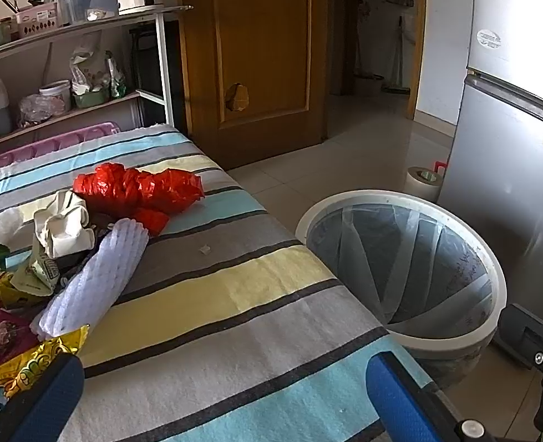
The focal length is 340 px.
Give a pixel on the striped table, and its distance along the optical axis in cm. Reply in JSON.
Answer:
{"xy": [228, 373], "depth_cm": 17.1}

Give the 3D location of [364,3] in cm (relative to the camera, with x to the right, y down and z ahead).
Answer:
(95.3, -207.7, 269.7)

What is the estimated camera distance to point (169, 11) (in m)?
0.891

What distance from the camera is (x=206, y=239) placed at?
271 mm

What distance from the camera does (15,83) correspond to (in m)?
0.982

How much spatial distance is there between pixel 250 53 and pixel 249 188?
56.6cm

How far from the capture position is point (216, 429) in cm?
14.3

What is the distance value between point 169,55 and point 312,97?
0.741 meters

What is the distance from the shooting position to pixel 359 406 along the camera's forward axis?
6.22 inches

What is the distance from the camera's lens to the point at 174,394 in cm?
15.8

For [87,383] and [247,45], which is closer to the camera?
[87,383]

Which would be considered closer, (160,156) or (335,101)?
(160,156)

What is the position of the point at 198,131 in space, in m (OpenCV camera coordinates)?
(-0.281, -0.362, 1.313)

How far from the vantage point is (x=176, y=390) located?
0.524 feet

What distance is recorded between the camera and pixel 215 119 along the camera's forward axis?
52.51 inches

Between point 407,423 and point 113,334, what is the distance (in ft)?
0.575

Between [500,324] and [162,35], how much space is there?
43.94 inches

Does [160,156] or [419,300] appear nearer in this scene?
[160,156]
